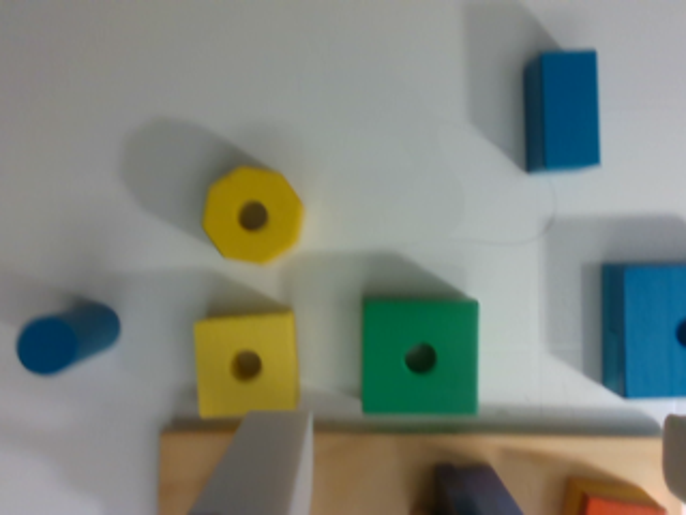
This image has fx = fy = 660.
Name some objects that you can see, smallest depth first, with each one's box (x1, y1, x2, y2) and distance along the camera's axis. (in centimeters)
blue rectangular block: [435, 464, 523, 515]; 32.2 cm
blue square block: [523, 52, 600, 172]; 33.7 cm
blue square block: [602, 264, 686, 399]; 34.0 cm
yellow square block: [564, 476, 660, 515]; 34.6 cm
green square block: [362, 298, 478, 414]; 34.8 cm
wooden board: [159, 431, 682, 515]; 36.0 cm
yellow octagonal block: [204, 167, 304, 264]; 36.1 cm

